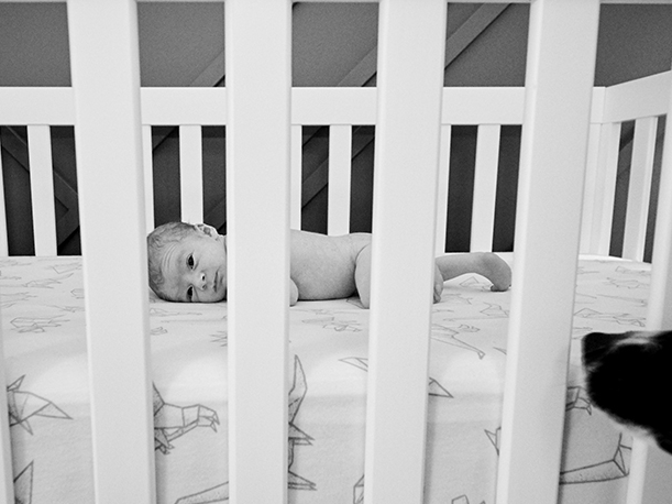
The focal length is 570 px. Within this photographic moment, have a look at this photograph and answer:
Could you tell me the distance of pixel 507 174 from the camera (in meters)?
1.73

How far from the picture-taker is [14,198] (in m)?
1.60

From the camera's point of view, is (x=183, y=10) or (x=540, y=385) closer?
(x=540, y=385)

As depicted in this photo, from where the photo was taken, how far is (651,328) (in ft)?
1.61

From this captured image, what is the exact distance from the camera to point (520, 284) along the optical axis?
471 millimetres

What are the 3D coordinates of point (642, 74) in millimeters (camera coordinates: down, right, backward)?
(-521, 901, -1741)

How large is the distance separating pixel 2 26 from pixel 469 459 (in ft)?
5.50

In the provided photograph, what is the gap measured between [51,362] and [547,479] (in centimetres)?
47

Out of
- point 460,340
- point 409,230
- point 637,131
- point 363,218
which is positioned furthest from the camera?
point 363,218

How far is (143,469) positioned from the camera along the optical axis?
1.51ft

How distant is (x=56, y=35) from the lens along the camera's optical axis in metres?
1.58

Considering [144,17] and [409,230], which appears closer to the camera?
[409,230]

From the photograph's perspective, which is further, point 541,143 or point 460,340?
point 460,340

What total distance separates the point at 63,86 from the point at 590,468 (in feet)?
5.13

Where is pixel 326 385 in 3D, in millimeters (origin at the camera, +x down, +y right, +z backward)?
(124, -10, -518)

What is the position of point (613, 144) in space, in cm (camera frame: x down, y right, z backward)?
(-27, 71, -150)

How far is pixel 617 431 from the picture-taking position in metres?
0.55

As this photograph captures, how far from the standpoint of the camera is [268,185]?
45 centimetres

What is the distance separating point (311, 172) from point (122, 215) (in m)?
1.22

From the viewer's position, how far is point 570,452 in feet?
1.77

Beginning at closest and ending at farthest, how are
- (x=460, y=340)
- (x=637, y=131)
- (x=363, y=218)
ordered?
(x=460, y=340), (x=637, y=131), (x=363, y=218)

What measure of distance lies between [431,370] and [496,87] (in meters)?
1.21

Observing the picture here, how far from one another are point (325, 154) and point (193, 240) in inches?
29.9
